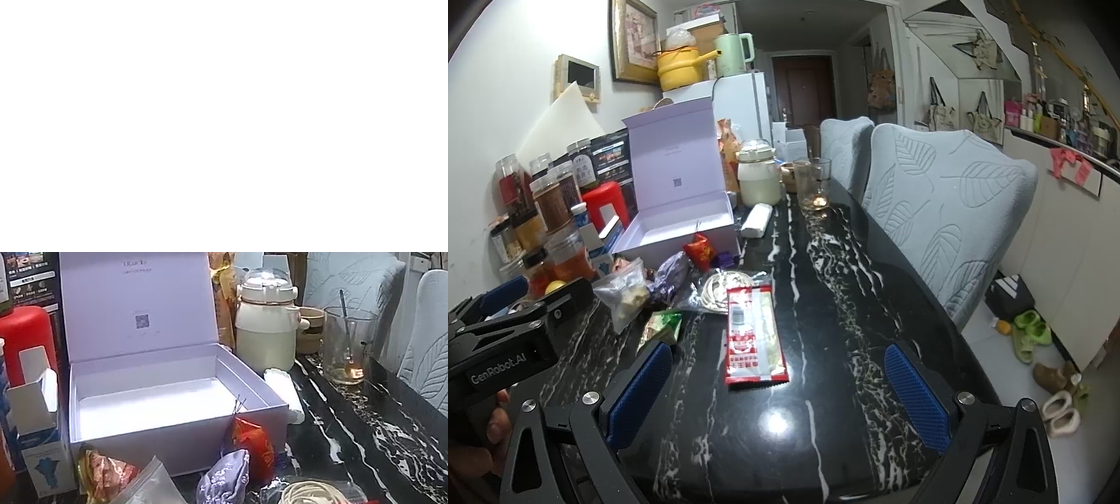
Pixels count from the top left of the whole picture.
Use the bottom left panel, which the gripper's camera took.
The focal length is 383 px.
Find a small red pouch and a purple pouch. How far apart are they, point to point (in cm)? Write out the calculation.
Small red pouch: at (252, 440), depth ≈ 32.1 cm
Purple pouch: at (224, 493), depth ≈ 27.9 cm
Difference across the image ≈ 4.5 cm
Depth difference = 32.1 − 27.9 = 4.2 cm
Total distance = √(difference across the image² + depth difference²) = √(4.5² + 4.2²) = 6.2 cm
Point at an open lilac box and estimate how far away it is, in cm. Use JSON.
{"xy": [156, 393], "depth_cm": 53.5}
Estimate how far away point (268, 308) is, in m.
0.538
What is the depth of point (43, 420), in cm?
31.1
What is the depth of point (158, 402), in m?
0.514
